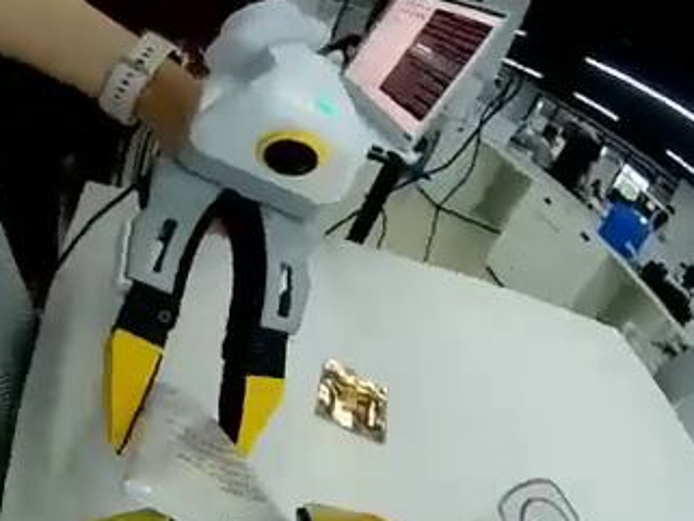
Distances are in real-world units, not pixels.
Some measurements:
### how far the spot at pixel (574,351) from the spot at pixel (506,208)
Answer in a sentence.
In the real scene, the spot at pixel (574,351) and the spot at pixel (506,208) are separated by 132.2 inches, point to point.

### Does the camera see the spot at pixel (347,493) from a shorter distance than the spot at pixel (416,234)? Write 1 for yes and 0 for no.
1

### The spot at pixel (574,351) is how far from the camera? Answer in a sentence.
Along the camera's viewing axis, the spot at pixel (574,351) is 28.6 inches out.

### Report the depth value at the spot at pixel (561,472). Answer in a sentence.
The spot at pixel (561,472) appears at a camera distance of 16.7 inches.

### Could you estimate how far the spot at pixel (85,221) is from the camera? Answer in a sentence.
The distance from the camera to the spot at pixel (85,221) is 15.2 inches.

